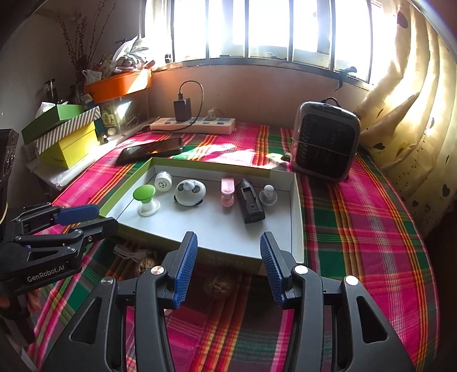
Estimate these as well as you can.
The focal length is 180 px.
(1) Give the horizontal direction the small heater at pixel (325,146) has to move in to be centred in the image.
Solution: left
(2) For a robot that picked up the black rectangular block at pixel (249,203), which way would it carry it to reach the small white round cap at pixel (163,179), left or right in the frame?
Solution: left
(3) To get to the small grey knob at pixel (268,194), must the white panda-faced gadget at pixel (189,193) move right or left in the picture?
Solution: right
